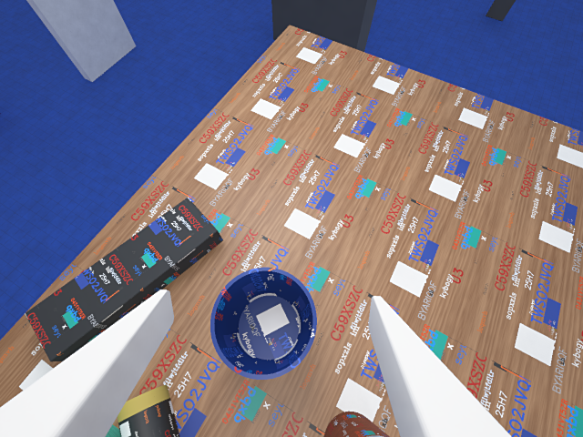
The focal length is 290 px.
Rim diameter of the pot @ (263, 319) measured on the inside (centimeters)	10.5
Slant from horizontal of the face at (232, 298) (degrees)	84
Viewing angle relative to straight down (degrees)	25
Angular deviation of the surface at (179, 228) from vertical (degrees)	90
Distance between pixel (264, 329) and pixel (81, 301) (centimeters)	23.2
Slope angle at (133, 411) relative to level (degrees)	1
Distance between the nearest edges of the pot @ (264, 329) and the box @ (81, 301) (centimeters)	8.5
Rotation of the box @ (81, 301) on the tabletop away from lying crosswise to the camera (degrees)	43
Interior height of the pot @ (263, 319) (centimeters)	8.6
